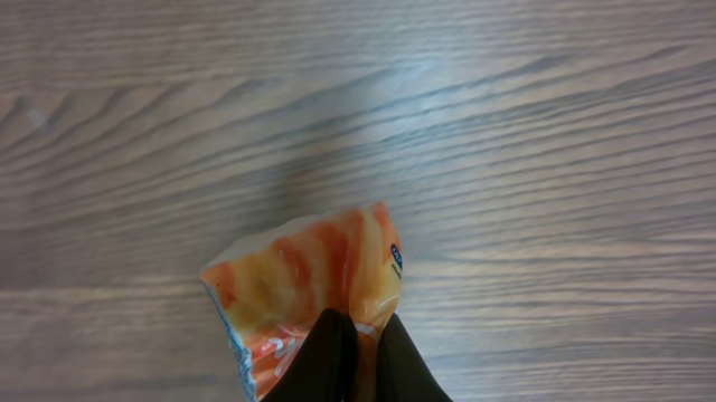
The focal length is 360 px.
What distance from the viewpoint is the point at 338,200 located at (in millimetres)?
232

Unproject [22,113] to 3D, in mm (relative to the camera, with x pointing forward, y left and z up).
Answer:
(222, 208, 55)

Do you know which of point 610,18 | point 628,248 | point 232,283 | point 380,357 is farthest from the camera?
point 628,248

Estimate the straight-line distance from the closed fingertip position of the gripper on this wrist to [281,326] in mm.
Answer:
33

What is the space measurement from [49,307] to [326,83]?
0.777 feet

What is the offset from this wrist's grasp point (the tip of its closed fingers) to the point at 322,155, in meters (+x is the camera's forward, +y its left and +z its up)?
(0.133, 0.022, 0.063)

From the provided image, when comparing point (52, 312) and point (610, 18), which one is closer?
point (610, 18)

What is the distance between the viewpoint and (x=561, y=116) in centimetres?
22.6

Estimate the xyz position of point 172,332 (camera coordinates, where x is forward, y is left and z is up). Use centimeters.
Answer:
(24.5, 12.6, -8.9)

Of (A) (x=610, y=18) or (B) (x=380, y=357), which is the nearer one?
(B) (x=380, y=357)

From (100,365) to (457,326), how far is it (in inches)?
9.71

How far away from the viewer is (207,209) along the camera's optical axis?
0.23 m

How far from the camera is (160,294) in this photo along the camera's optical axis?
0.789ft

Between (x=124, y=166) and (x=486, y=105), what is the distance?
0.753 feet

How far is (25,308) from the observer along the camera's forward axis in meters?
0.24

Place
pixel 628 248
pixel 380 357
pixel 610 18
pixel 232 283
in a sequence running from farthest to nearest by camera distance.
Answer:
pixel 628 248 → pixel 610 18 → pixel 232 283 → pixel 380 357

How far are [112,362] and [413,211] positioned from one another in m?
0.23

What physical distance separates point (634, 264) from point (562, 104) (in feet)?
0.39

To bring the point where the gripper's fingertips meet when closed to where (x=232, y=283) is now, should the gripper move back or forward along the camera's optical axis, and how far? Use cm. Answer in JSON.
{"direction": "forward", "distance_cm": 3.0}

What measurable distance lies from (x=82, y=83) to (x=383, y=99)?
0.18 metres

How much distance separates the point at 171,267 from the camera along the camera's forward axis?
23.8cm

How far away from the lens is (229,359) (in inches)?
9.76

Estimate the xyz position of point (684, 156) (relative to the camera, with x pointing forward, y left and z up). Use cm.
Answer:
(23.0, -20.8, 2.9)

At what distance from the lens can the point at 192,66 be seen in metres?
0.22

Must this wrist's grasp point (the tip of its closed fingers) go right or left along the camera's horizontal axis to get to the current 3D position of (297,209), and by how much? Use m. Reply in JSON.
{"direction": "left", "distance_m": 0.039}

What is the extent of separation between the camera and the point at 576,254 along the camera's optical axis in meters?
0.24
